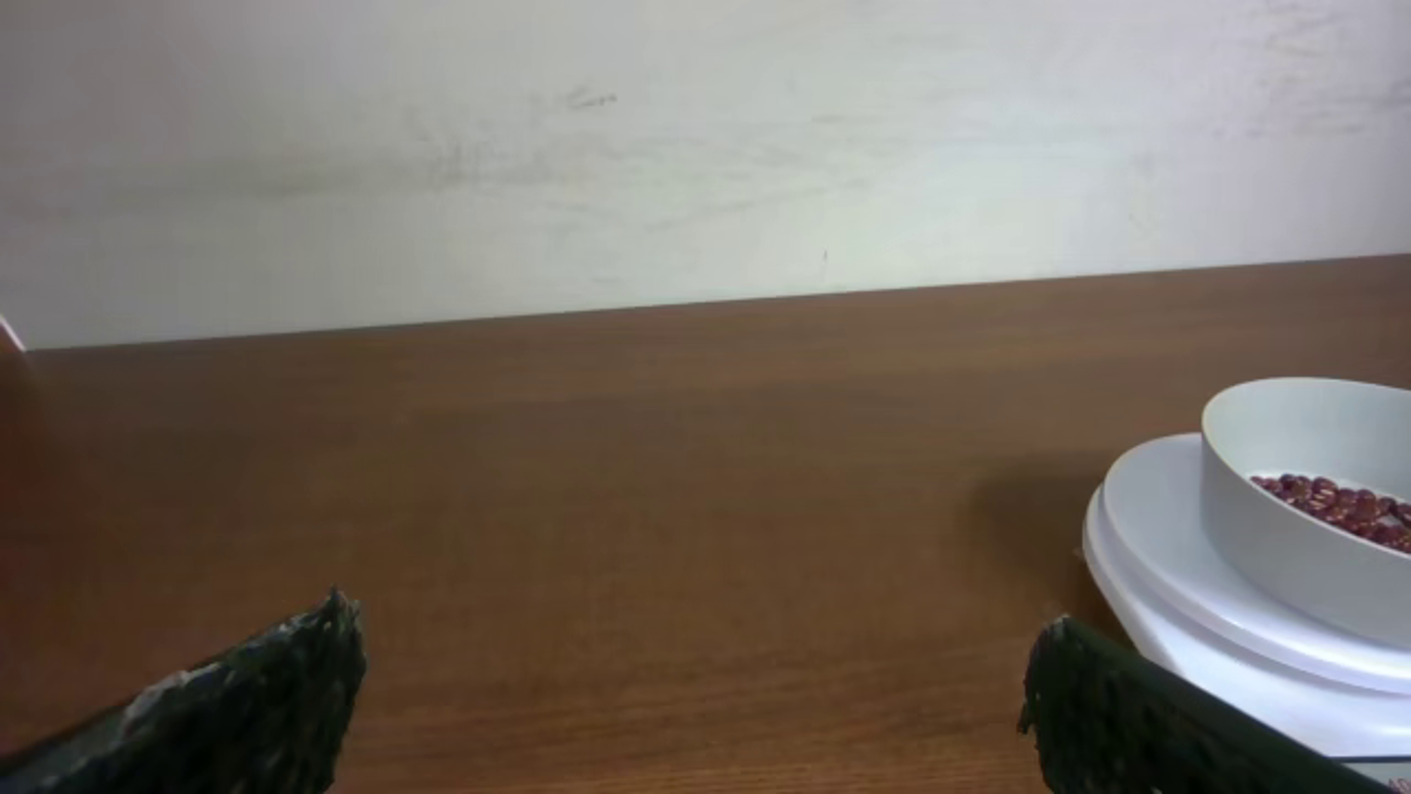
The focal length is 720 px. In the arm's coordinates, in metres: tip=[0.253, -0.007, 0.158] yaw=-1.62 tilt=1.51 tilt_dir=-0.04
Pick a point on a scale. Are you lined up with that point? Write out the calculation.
Scale: pixel (1315, 680)
Spot straight below the gripper: below the picture
Gap right in the picture ≈ 0.203 m
Gap up in the picture ≈ 0.100 m
Picture right, in the arm's axes = (cos(yaw), sin(yaw)) = (cos(-1.62), sin(-1.62)) = (-0.049, -0.999)
Picture up, in the arm's axes = (-sin(yaw), cos(yaw)) = (0.999, -0.049)
Move = gap right × picture right + gap up × picture up = 0.203 × (-0.049, -0.999) + 0.100 × (0.999, -0.049) = (0.090, -0.208) m
Goal = tip + move = (0.253, -0.007) + (0.090, -0.208) = (0.343, -0.215) m
Distance to move = √(0.090² + (-0.208)²) = 0.227 m
Lined up (within 0.02 m)? 0.227 ≥ 0.02, so no
